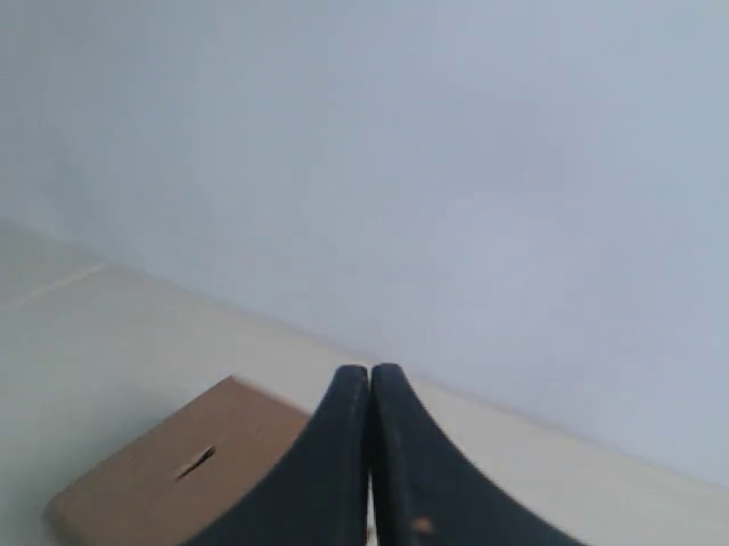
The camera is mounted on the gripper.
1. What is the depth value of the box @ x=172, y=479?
45.7 cm
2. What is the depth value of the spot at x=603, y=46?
47.3 cm
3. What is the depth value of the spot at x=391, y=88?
58.7 cm
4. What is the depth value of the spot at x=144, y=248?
91.0 cm
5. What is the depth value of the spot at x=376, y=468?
9.9 cm
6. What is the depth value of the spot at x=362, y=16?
56.9 cm
